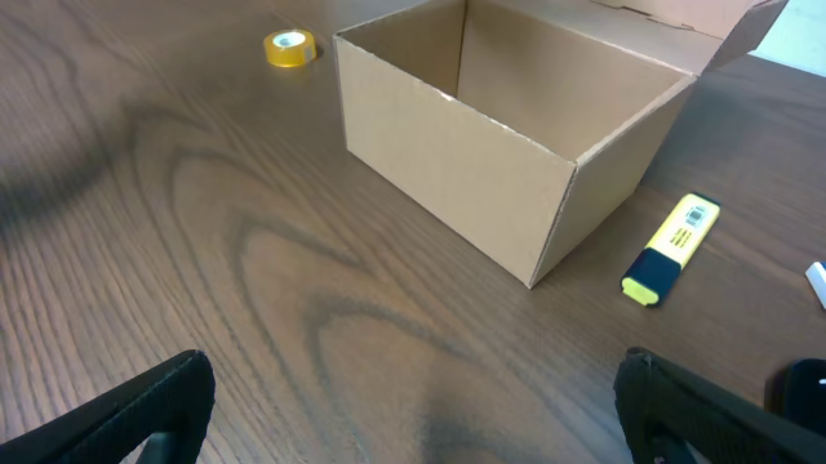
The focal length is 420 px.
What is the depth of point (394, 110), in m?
0.27
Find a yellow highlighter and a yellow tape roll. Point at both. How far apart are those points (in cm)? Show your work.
Yellow highlighter: at (652, 275), depth ≈ 25.4 cm
Yellow tape roll: at (288, 44), depth ≈ 45.3 cm
Difference across the image ≈ 36.2 cm
Depth difference = 45.3 − 25.4 = 19.9 cm
Total distance = √(difference across the image² + depth difference²) = √(36.2² + 19.9²) = 41.3 cm
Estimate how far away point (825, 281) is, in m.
0.26
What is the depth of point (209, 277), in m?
0.27
